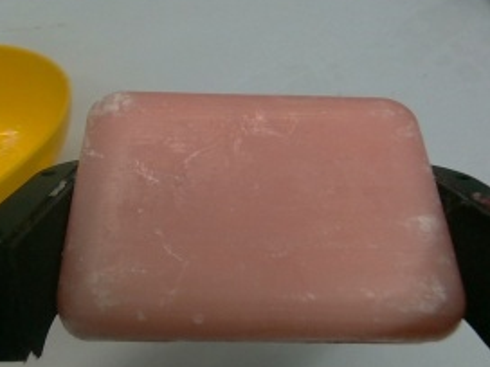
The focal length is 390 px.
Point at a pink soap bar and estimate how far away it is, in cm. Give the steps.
Location: (258, 227)
Edges: (71, 215), (444, 219)
Size in pixels = sqrt((444 - 71)^2 + (219 - 215)^2) = 373 px
Actual size ≈ 7.1 cm
Depth = focal length * actual size / size in pixels = 390 * 7.1 / 373 = 7.4 cm
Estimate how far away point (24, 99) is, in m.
0.16
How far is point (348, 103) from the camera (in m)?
0.09
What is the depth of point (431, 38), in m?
0.24
